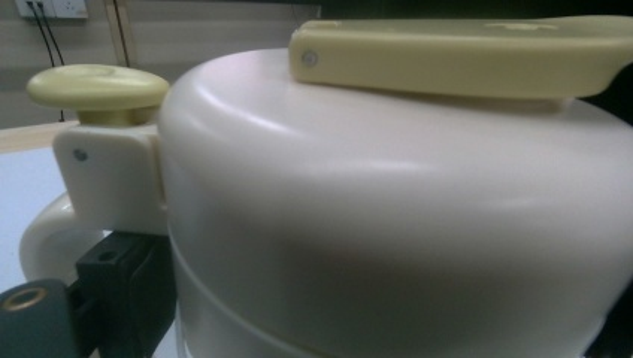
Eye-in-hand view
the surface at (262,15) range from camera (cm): 136.5
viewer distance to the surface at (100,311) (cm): 6.2
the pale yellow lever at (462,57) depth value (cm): 5.3
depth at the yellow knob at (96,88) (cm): 6.1
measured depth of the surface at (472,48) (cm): 5.2
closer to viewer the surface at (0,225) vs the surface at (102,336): surface at (102,336)
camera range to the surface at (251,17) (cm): 134.8
